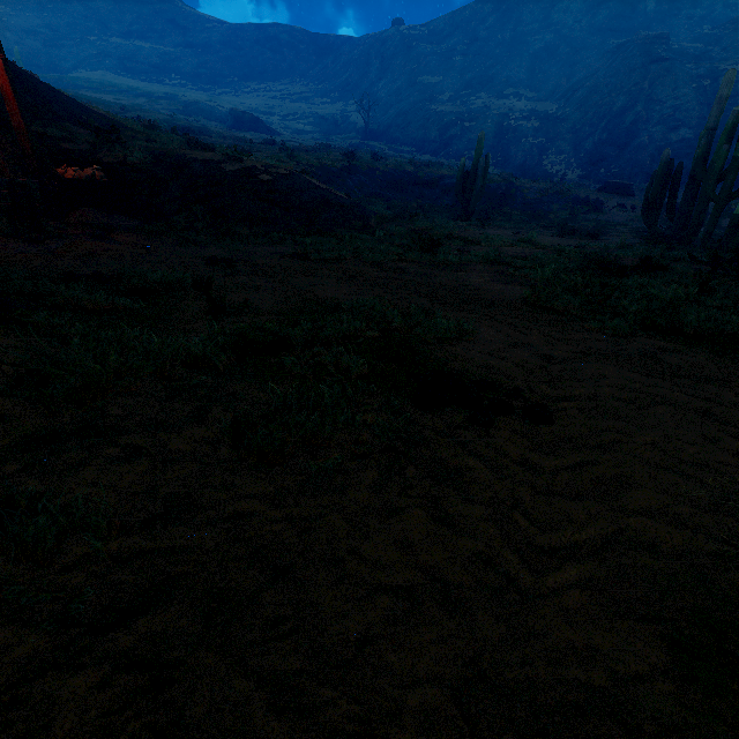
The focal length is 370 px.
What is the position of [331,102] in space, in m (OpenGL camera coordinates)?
(-7.48, 53.31, -73.69)

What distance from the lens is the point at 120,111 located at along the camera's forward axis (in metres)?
34.7

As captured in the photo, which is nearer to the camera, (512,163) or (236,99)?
(512,163)

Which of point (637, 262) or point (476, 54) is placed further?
point (476, 54)

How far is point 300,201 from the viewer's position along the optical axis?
40.4 feet

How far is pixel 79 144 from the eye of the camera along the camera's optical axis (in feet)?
35.2

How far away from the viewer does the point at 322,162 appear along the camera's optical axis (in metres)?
23.5

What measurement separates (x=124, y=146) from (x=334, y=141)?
4838 cm

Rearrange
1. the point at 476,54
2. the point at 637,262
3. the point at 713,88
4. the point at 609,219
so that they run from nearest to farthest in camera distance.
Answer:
1. the point at 637,262
2. the point at 609,219
3. the point at 713,88
4. the point at 476,54

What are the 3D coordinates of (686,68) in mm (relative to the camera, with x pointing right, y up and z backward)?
(35760, 33936, -41688)

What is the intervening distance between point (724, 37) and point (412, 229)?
64.4 meters

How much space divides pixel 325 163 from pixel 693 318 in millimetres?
23914

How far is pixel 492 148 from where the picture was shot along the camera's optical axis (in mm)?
45531

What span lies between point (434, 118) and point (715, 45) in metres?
34.4

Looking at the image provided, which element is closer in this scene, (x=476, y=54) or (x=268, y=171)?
(x=268, y=171)

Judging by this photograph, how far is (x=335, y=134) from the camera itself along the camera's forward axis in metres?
60.2

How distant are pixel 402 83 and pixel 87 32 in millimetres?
69904

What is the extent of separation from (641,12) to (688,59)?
23.3 meters

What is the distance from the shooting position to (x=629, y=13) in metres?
57.6

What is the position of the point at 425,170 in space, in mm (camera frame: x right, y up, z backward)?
(4137, 14715, -27297)

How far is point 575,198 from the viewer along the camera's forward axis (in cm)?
2670

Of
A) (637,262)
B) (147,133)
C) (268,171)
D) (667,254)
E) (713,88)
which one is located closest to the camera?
(637,262)

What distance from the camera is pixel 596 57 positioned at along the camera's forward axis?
53.2m
